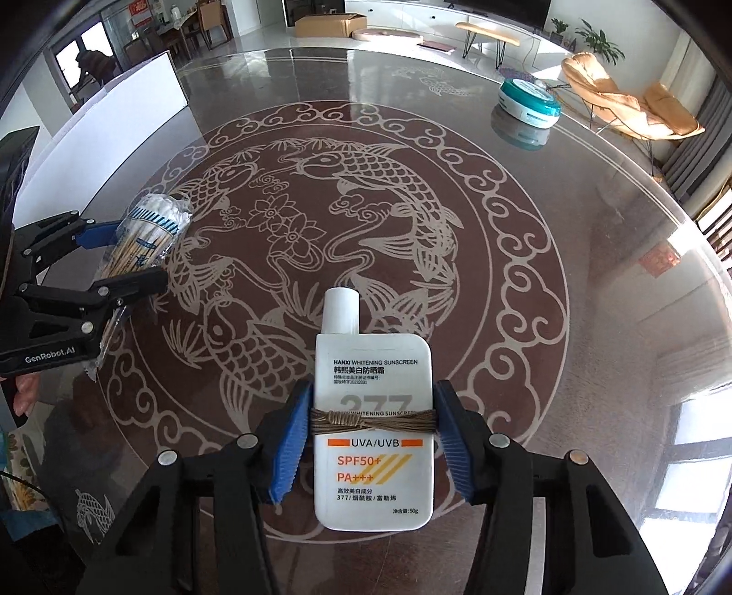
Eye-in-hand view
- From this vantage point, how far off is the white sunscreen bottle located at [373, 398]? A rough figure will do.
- 11 cm
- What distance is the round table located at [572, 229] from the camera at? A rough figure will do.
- 17 cm
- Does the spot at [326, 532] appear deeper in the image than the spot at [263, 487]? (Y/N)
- Y
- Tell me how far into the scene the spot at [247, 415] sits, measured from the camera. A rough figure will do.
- 13 cm
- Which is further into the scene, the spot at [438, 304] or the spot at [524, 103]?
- The spot at [524, 103]
